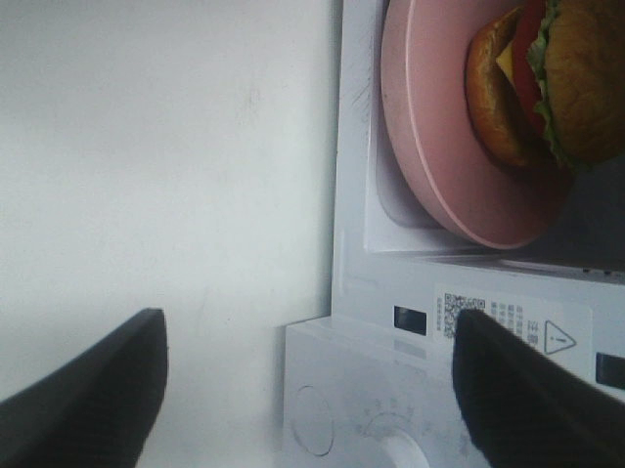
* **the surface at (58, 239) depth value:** 233 millimetres
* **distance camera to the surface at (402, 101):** 246 millimetres
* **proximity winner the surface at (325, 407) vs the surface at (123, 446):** The surface at (123, 446)
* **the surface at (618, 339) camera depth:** 190 millimetres
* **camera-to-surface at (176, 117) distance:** 265 millimetres
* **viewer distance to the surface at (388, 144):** 292 millimetres
